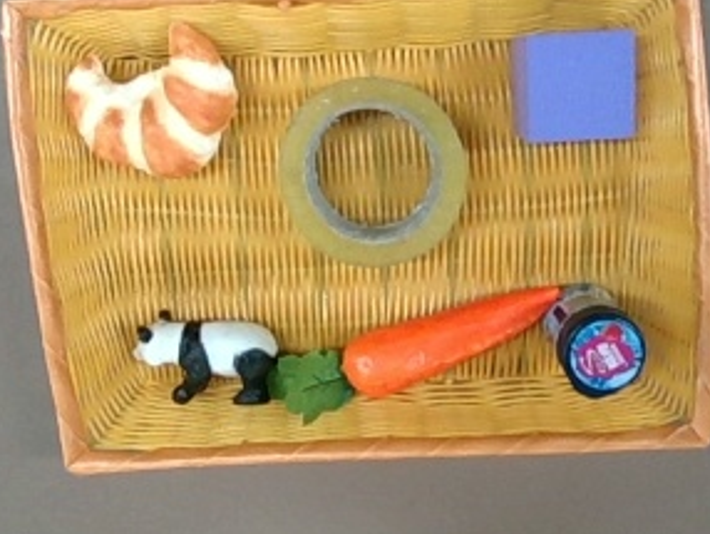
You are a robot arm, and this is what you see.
range to the tray seen at (107, 286): 62 cm
lens-to-spot at pixel (346, 224) distance: 59 cm
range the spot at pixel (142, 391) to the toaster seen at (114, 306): No toaster visible
